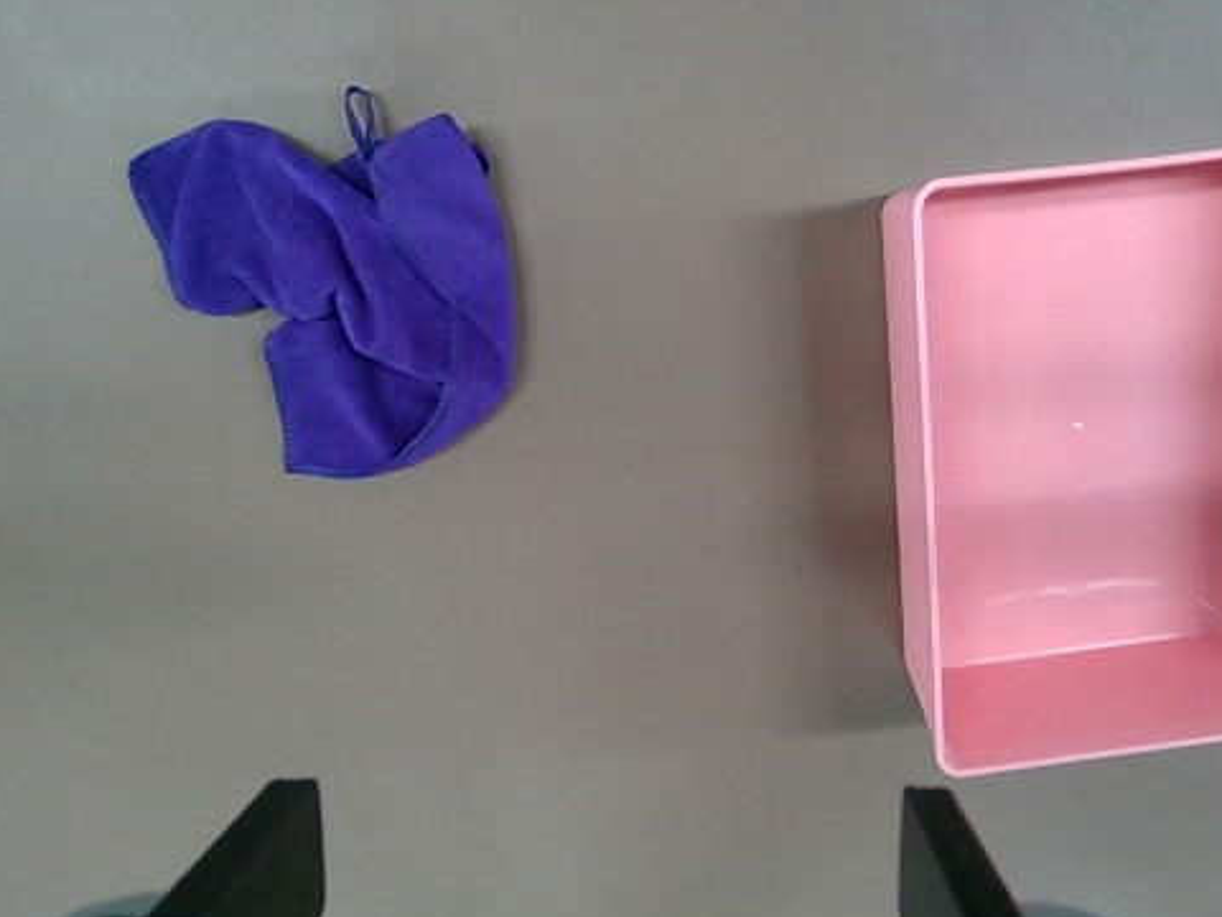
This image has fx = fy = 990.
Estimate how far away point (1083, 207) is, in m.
0.559
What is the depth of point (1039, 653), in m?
0.631
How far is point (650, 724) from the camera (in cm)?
63.7
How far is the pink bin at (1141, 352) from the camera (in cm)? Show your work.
Real size: about 33.0 cm
Edges: (1145, 158), (1176, 744)
Size in pixels = sqrt((1176 - 1145)^2 + (744 - 158)^2) = 587 px
Distance = focal length * real size / size in pixels = 990 * 33.0 / 587 = 55.7 cm
